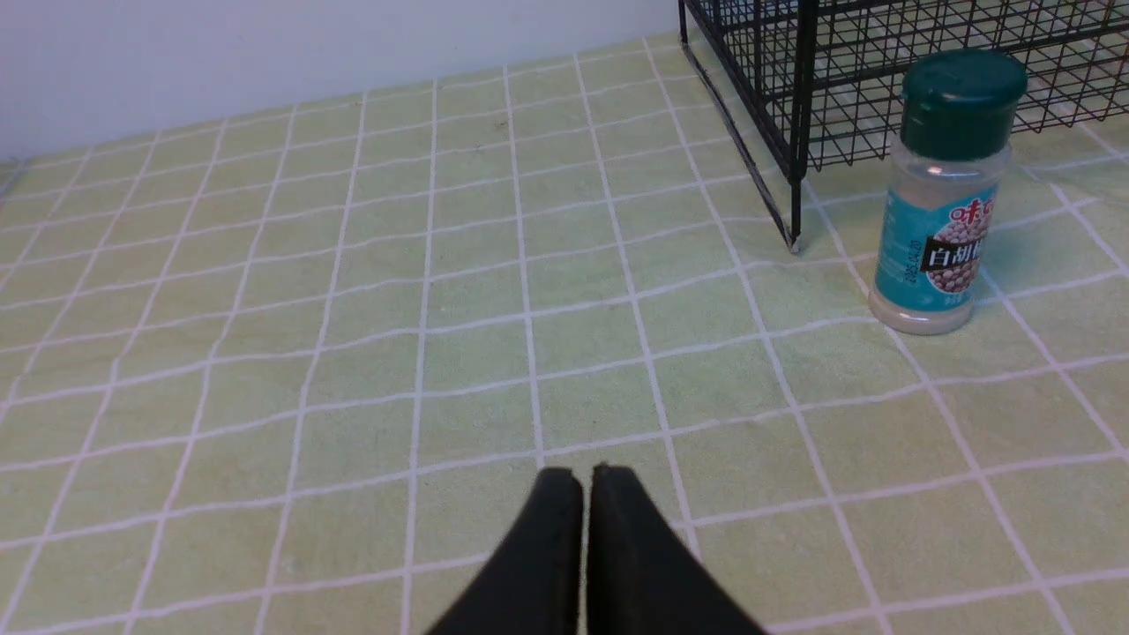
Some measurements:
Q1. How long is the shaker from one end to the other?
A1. around 10.8 centimeters

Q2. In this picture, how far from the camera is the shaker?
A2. Depth: 27.8 centimeters.

